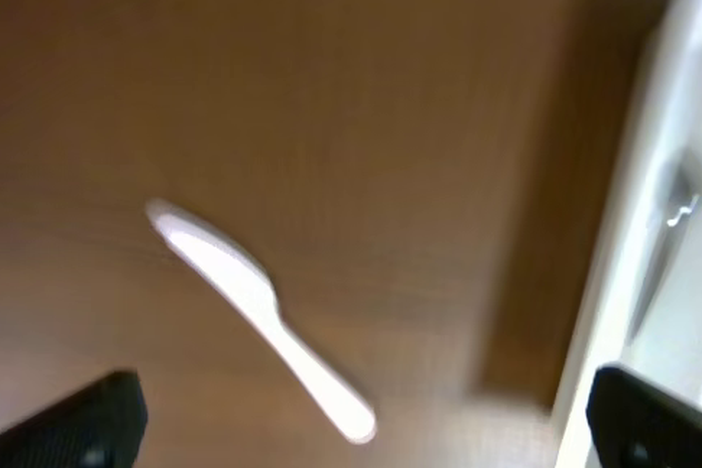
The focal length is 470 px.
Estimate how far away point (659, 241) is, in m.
0.34
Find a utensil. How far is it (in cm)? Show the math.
Pixel: (205, 249)
Endpoints: (163, 201), (375, 430)
Size in pixels = sqrt((375 - 163)**2 + (430 - 201)**2) = 312 px
Real size ~ 20.4 cm
Depth = focal length * real size / size in pixels = 470 * 20.4 / 312 = 30.7 cm
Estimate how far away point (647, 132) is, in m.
0.34
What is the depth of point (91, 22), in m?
0.27
